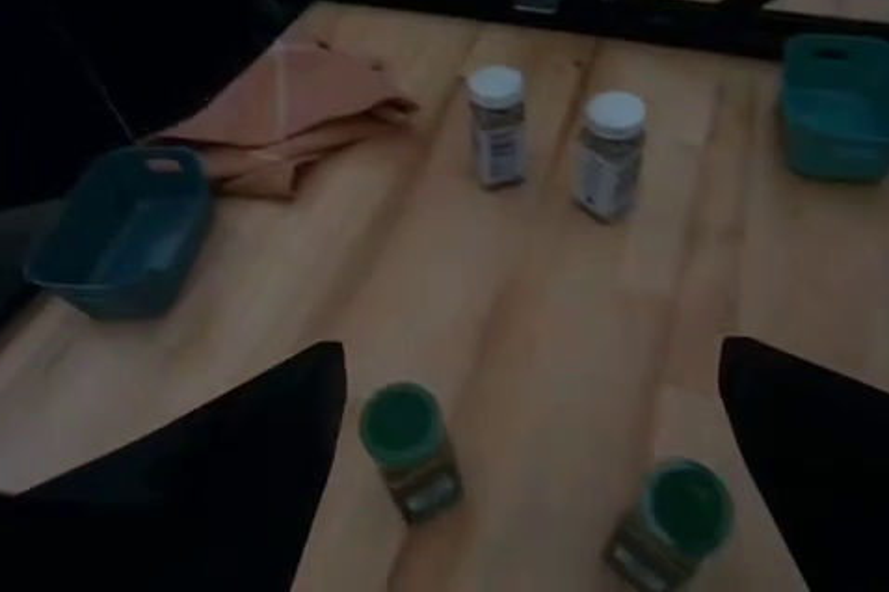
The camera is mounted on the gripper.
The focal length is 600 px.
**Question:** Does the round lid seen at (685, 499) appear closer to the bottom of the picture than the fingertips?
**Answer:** Yes.

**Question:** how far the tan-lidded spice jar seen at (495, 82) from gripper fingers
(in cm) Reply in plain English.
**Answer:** The gap is 42 cm.

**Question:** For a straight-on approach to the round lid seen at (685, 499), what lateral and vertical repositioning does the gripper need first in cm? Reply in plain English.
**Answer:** Needs 9 cm to the right and 15 cm down to point at the round lid seen at (685, 499).

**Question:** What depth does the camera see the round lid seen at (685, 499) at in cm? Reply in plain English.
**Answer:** Roughly 29 cm from the viewpoint.

